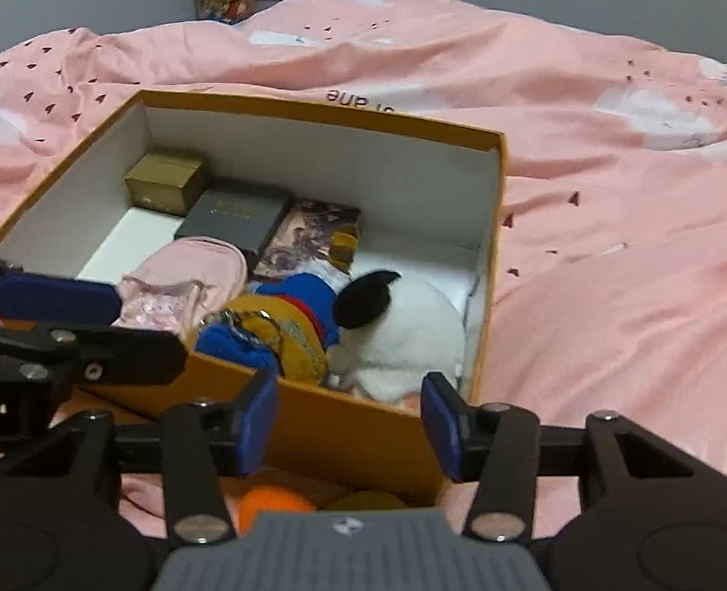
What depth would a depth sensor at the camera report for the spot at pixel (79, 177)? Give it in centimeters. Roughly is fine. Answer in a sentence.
The camera depth at the spot at pixel (79, 177) is 33 centimeters.
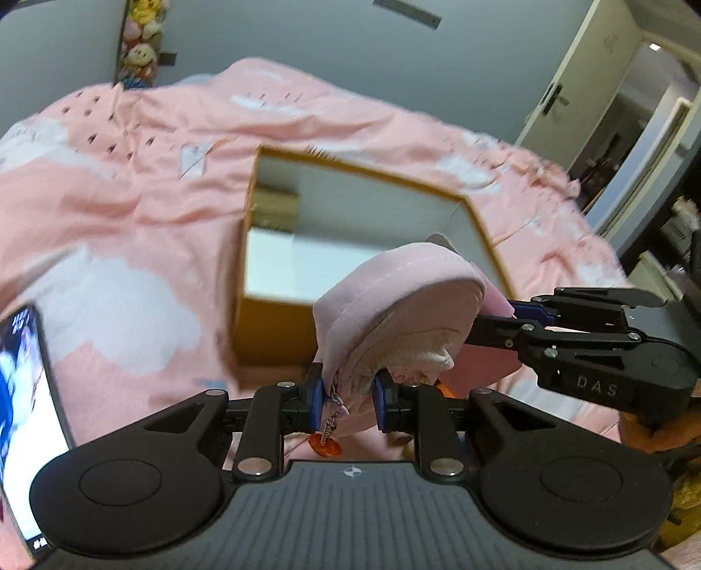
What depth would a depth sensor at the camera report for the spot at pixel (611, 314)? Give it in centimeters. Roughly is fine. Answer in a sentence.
The camera depth at the spot at pixel (611, 314) is 15 centimeters.
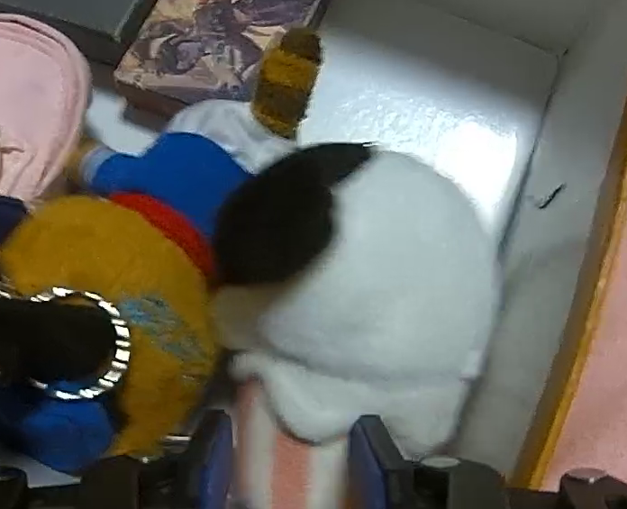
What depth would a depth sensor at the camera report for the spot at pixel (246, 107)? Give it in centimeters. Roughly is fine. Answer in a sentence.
The camera depth at the spot at pixel (246, 107) is 20 centimeters.
